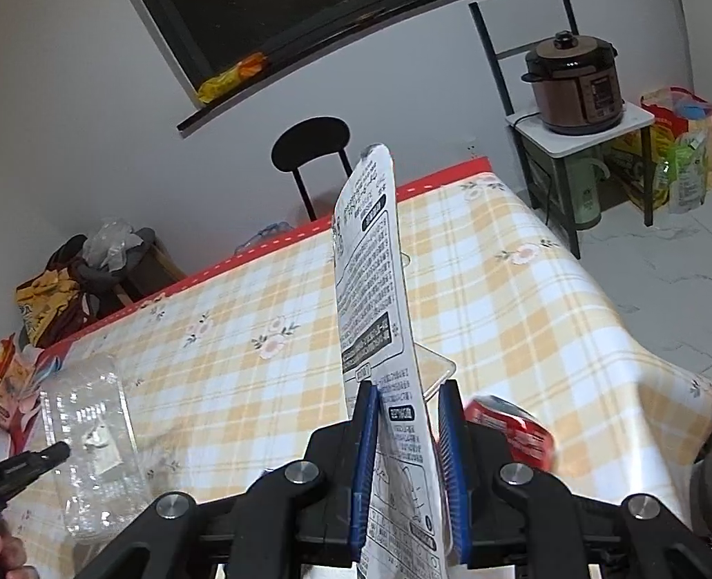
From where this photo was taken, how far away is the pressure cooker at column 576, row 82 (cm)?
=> 93.6 centimetres.
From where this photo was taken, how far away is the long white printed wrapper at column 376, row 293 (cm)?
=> 12.2 centimetres.
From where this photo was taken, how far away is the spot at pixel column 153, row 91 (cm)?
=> 124.2 centimetres.
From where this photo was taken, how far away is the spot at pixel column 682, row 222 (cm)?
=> 117.2 centimetres.
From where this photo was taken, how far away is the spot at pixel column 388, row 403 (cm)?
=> 11.0 centimetres.
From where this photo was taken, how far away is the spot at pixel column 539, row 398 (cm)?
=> 29.1 centimetres.
